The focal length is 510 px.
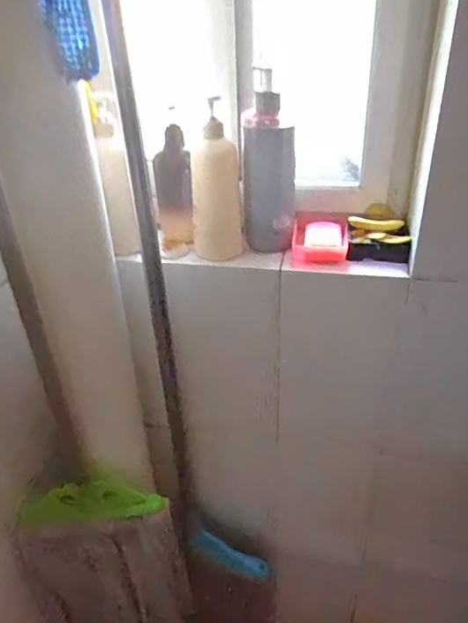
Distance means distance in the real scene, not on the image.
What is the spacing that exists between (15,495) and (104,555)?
0.556 ft

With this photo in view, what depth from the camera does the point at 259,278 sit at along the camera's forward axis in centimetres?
71.7

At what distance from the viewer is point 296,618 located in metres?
1.097

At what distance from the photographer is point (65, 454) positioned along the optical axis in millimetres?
714

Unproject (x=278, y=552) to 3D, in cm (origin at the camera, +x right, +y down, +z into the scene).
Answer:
(8.9, 48.4, 101.3)

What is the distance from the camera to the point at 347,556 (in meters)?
0.981

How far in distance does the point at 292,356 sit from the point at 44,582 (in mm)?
506

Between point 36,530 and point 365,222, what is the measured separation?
0.637 m

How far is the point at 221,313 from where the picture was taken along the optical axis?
2.568 feet

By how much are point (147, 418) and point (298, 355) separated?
252 millimetres

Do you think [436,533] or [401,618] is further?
[401,618]

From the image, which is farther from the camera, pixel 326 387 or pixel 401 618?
pixel 401 618

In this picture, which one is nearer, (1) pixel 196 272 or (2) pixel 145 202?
(2) pixel 145 202

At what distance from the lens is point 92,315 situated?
66.2cm

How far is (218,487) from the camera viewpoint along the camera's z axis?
3.115ft

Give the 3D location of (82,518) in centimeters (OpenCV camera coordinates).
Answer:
(-21.9, 29.9, 73.3)

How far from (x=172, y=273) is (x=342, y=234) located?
24.7 centimetres

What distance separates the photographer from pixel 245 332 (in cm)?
78.8

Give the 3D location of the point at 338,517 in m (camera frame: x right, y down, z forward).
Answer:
(0.192, 0.379, 0.929)

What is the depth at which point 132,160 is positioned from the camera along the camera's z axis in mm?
582

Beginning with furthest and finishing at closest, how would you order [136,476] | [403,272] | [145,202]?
[136,476] > [403,272] > [145,202]

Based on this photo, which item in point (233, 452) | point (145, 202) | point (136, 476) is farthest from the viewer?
point (233, 452)

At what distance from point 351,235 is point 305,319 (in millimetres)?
138
